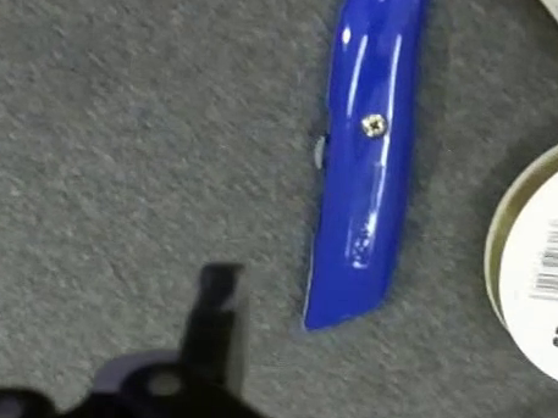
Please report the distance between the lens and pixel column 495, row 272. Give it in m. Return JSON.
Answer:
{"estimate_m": 0.331}
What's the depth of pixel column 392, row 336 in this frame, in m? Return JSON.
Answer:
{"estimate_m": 0.356}
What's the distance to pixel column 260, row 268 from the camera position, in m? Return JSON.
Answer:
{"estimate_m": 0.346}
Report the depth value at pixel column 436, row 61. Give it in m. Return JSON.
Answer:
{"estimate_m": 0.323}
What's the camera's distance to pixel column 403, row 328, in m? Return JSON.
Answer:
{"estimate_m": 0.355}
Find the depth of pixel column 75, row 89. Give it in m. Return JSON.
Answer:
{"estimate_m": 0.323}
